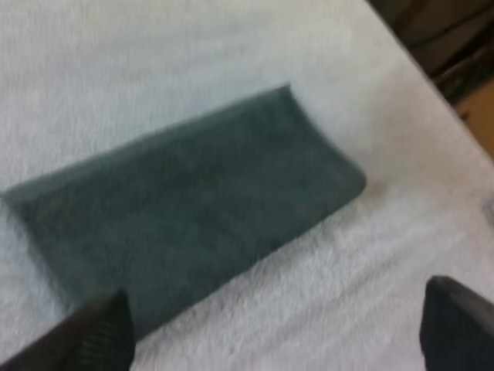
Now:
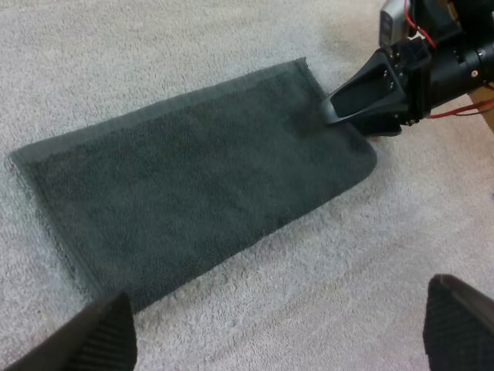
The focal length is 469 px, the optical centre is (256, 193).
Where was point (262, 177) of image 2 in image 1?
[253, 202]
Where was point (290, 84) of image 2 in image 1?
[275, 110]
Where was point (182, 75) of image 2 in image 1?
[168, 107]
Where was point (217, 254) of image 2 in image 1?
[211, 282]
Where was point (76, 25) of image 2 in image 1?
[62, 66]
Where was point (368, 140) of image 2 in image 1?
[356, 160]
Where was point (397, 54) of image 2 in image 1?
moved
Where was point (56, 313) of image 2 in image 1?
hidden
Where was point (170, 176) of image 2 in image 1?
[160, 207]
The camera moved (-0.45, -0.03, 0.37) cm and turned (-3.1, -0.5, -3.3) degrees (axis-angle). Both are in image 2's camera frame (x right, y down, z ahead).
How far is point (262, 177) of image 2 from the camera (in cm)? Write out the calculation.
Same point in image 1: (253, 202)
Lens distortion: small
Corrected for the turn = (253, 202) rotated by (3.1, 0.5, 3.3) degrees = (257, 177)
Disparity in x = 257 − 262 = -5 px, too small to triangulate
Depth ≈ 41.8 cm
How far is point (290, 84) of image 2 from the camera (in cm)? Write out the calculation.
Same point in image 1: (275, 110)
Lens distortion: small
Corrected for the turn = (275, 110) rotated by (3.1, 0.5, 3.3) degrees = (285, 85)
Disparity in x = 285 − 290 = -5 px, too small to triangulate
Depth ≈ 48.2 cm
